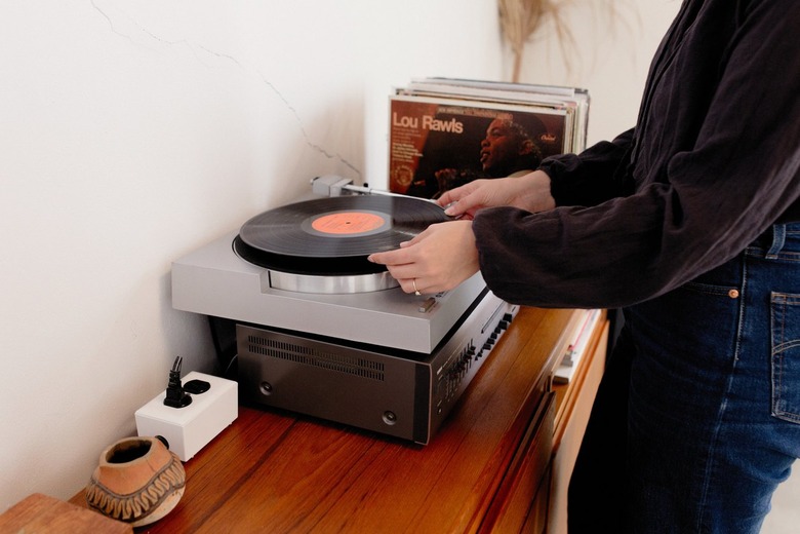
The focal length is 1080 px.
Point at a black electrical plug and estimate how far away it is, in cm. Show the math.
Pixel: (176, 388)
Opposite edges: (175, 358), (177, 407)
Apparent size = √((177 − 175)² + (407 − 358)²) = 49 px
Physical size ≈ 5.7 cm
Distance from the camera = focal length × physical size ÷ apparent size = 1080 × 5.7 ÷ 49 = 125.6 cm
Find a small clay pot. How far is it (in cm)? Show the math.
Pixel: (136, 481)
Opposite edges: (86, 498), (183, 466)
Apparent size = √((183 − 86)² + (498 − 466)²) = 102 px
Physical size ≈ 10.8 cm
Distance from the camera = focal length × physical size ÷ apparent size = 1080 × 10.8 ÷ 102 = 114.4 cm
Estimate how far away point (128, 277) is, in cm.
130.5
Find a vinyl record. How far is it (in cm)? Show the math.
Pixel: (334, 232)
Opposite edges: (236, 249), (445, 216)
Apparent size = √((445 − 236)² + (249 − 216)²) = 212 px
Physical size ≈ 26.8 cm
Distance from the camera = focal length × physical size ÷ apparent size = 1080 × 26.8 ÷ 212 = 136.5 cm
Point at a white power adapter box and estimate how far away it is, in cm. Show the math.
Pixel: (191, 416)
Opposite edges: (138, 434), (238, 395)
Apparent size = √((238 − 138)² + (434 − 395)²) = 107 px
Physical size ≈ 12.6 cm
Distance from the camera = focal length × physical size ÷ apparent size = 1080 × 12.6 ÷ 107 = 127.2 cm
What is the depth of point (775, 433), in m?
1.227
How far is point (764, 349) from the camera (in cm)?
119.9
